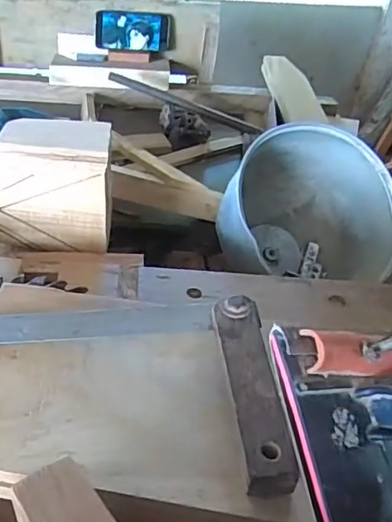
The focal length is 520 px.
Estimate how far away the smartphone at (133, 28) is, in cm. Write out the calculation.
Edge pixels: (95, 29), (171, 33)
Real size across the view: about 17.8 cm
Size in pixels = sqrt((171 - 95)^2 + (33 - 29)^2) = 76 px
Depth = focal length * real size / size in pixels = 520 * 17.8 / 76 = 121.8 cm
